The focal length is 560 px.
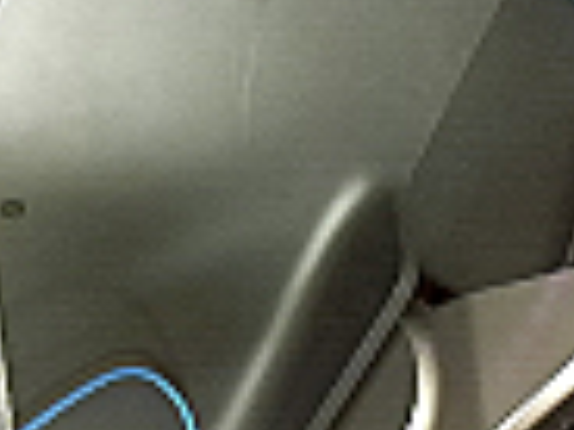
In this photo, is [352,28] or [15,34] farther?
[352,28]

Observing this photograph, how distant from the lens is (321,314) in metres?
0.30

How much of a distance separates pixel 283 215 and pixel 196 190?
0.163 feet

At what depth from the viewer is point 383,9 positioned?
1.017 ft

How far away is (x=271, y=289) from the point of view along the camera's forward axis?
0.993 ft

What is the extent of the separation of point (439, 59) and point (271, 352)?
19.4cm

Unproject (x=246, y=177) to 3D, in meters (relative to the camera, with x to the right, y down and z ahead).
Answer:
(-0.021, -0.019, 0.291)

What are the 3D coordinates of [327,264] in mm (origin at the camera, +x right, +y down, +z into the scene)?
(23, 28, 306)

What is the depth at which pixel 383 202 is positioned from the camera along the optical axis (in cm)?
31.5

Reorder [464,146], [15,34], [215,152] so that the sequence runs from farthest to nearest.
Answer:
[464,146] > [215,152] > [15,34]

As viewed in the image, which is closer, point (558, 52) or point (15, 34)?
point (15, 34)

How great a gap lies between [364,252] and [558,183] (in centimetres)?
20.5

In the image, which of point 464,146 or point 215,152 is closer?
point 215,152

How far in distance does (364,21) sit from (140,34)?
4.73 inches

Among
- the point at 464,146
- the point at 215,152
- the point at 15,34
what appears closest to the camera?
the point at 15,34

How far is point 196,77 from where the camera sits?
0.902 ft

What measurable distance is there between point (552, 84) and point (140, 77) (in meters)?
0.30

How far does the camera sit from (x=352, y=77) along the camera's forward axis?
30.8cm

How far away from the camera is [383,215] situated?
30.9 centimetres

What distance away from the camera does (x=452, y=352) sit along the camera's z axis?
0.26 m

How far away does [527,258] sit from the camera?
41.1 cm

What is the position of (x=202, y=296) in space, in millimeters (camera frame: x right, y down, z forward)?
(-44, 42, 289)

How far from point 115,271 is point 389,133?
0.550 ft
